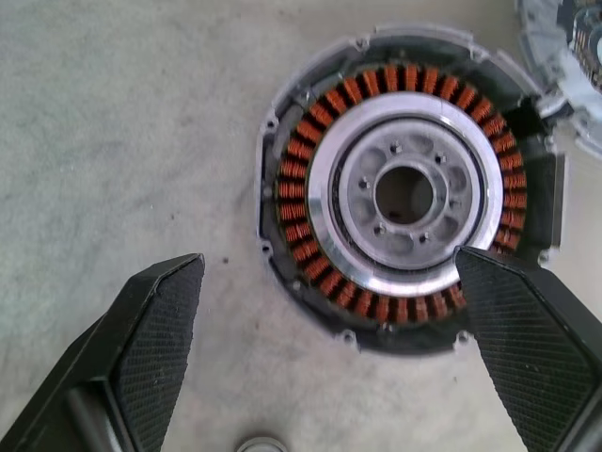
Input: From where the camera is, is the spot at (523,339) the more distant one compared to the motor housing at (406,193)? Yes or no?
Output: No
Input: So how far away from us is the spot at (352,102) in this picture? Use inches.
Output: The camera is 4.9 in from the spot at (352,102).
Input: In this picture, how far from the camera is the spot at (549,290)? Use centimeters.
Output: Maybe 6.9 cm.
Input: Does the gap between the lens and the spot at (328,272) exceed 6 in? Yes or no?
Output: No
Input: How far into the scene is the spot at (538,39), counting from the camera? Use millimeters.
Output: About 135 mm.
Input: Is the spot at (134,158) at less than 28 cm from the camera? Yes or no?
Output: Yes
